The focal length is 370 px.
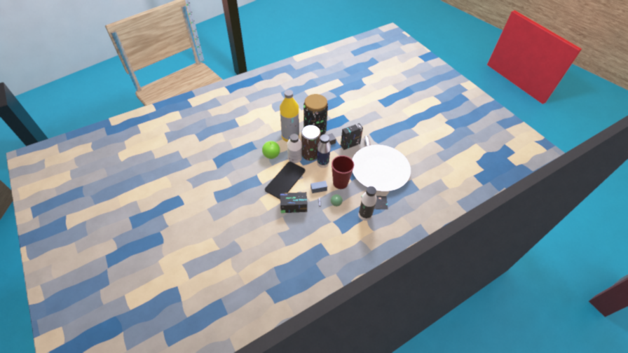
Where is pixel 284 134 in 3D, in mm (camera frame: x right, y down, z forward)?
(-108, -158, 1385)

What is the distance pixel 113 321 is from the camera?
1.002 meters

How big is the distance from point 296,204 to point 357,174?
25.8 cm

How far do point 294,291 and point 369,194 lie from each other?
354 mm

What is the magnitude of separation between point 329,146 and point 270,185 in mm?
244

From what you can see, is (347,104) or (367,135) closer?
(367,135)

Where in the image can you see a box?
(294, 202)

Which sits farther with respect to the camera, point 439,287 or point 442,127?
point 442,127

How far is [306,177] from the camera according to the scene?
1313 millimetres

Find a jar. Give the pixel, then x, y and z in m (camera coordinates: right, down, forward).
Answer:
(315, 112), at (0.006, -0.228, 1.324)

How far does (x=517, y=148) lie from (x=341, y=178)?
725 millimetres

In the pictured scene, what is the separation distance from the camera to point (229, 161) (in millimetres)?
1350

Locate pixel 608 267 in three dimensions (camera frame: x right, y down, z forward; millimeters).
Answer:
(1582, 487, 1996)

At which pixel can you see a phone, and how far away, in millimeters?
(284,179), 1295 millimeters

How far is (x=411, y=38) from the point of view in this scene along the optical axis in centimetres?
185.5

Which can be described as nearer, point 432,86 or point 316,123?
point 316,123

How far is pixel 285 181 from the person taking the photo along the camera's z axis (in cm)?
129.0

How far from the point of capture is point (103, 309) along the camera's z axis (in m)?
1.022

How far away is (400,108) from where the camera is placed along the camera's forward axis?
60.66 inches

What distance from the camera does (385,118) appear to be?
150.6 cm
